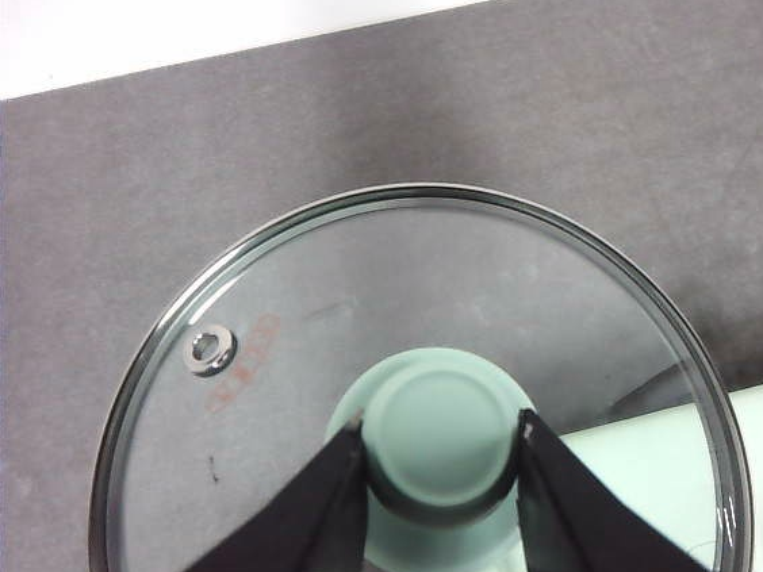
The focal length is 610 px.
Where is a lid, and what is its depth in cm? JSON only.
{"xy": [364, 276], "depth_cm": 16.7}
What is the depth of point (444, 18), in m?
0.45
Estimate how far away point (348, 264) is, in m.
0.17
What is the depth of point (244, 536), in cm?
8.0
